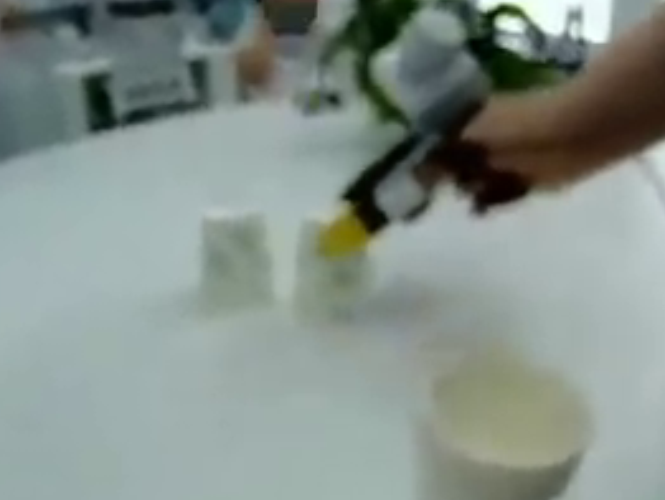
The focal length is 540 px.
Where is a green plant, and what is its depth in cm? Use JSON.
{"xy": [387, 1], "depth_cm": 76.4}
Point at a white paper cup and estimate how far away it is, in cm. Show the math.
Location: (234, 247)
Edge pixels: (201, 260), (270, 260)
Span in the image = 270 - 201 = 69 px
Real span ~ 5.8 cm
Depth = focal length * real span / span in the image = 540 * 5.8 / 69 = 45.4 cm
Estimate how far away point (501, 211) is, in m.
0.668
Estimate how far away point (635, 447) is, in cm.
31.2
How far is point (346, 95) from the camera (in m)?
1.250
